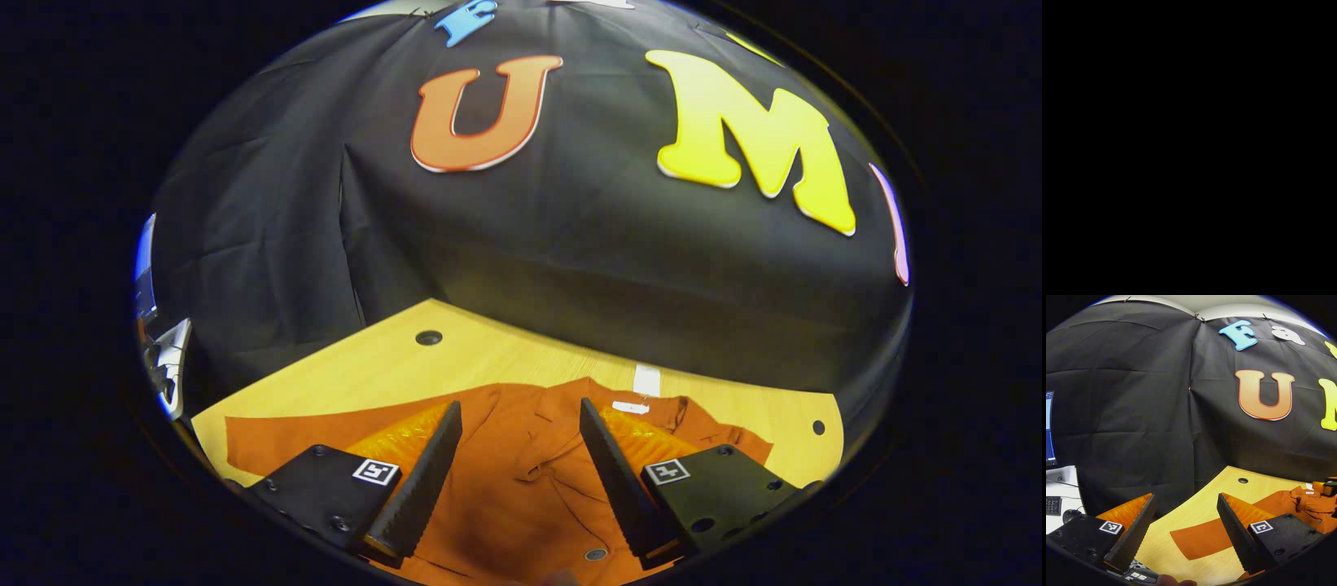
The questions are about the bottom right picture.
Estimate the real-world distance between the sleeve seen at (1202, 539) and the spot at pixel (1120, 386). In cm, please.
72.1 cm

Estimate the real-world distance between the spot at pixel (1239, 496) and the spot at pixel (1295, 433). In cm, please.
41.5 cm

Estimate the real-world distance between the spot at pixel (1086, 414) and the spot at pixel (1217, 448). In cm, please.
71.3 cm

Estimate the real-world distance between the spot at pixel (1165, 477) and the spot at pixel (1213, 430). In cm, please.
39.8 cm

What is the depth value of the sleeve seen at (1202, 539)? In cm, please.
23.9 cm

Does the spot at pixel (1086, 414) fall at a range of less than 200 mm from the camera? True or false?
false

